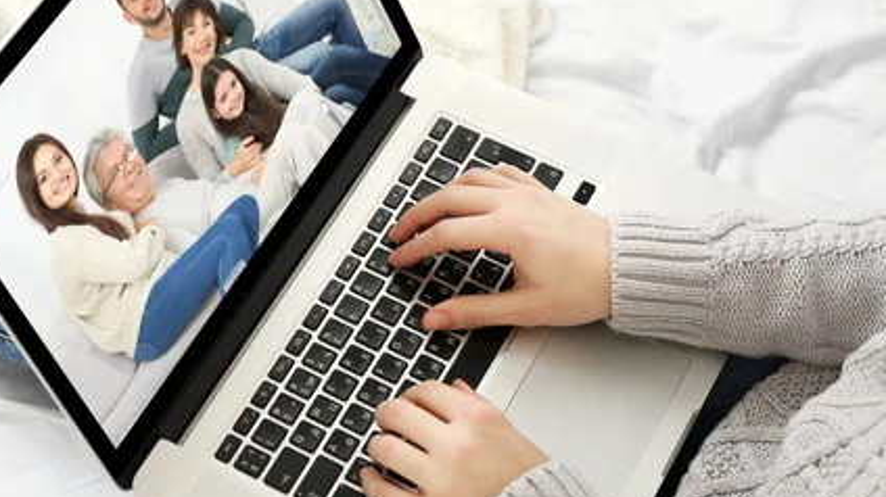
Input: Please determine whether the laptop screen is closer to the camera than the point at 640,51. Write 1 for yes and 0 for no.
Output: 1
Input: Depth of the laptop keyboard from the viewer? Round it.
Output: 1.3 metres
Input: Say the depth of the point at 540,140. Round it.
Output: 1.4 metres
Input: Estimate the camera's range to the touchpad. Round it.
Output: 1.3 metres
Input: Give me the depth of the point at 696,255. Round it.
Output: 1.3 metres
Input: Checking: how far is the point at 379,103 from my camera right now? Round it.
Output: 1.4 metres
